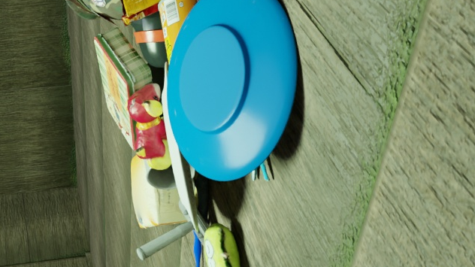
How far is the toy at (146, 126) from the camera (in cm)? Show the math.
Endpoints: (147, 84), (160, 170)
True size ~ 13.4 cm
Apparent size = sqrt((160 - 147)**2 + (170 - 84)**2) = 87 px
Focal length ~ 690 px
Distance = focal length * true size / apparent size = 690 * 13.4 / 87 = 106.3 cm
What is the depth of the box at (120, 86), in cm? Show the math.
Endpoints: (112, 29), (134, 148)
True size ~ 20.0 cm
Apparent size = sqrt((134 - 112)**2 + (148 - 29)**2) = 121 px
Distance = focal length * true size / apparent size = 690 * 20.0 / 121 = 114.0 cm
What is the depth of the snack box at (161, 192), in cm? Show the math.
Endpoints: (134, 155), (156, 226)
True size ~ 14.0 cm
Apparent size = sqrt((156 - 134)**2 + (226 - 155)**2) = 74 px
Distance = focal length * true size / apparent size = 690 * 14.0 / 74 = 130.5 cm
